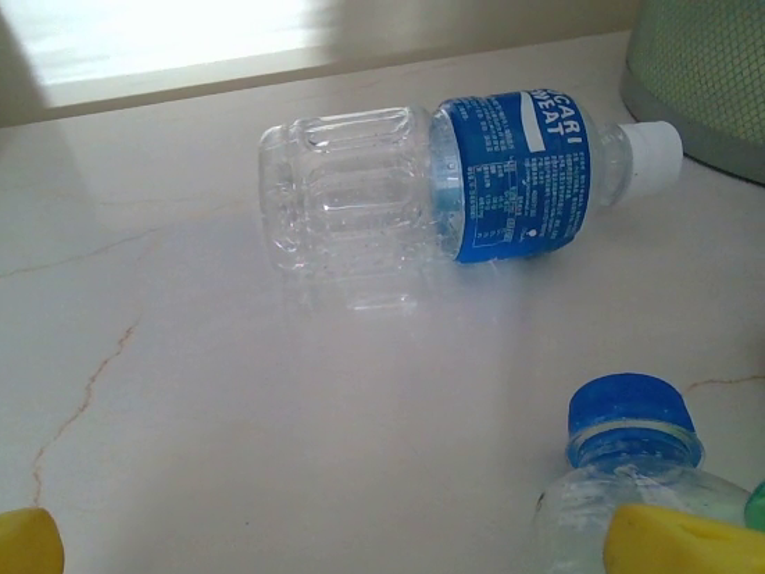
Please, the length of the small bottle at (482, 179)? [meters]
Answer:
0.16 meters.
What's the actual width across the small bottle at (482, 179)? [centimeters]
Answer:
6 centimeters.
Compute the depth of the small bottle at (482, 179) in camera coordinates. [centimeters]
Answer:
19 centimeters.
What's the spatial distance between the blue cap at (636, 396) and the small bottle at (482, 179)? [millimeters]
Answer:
90 millimeters.
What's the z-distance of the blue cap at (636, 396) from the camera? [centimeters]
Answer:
14 centimeters.
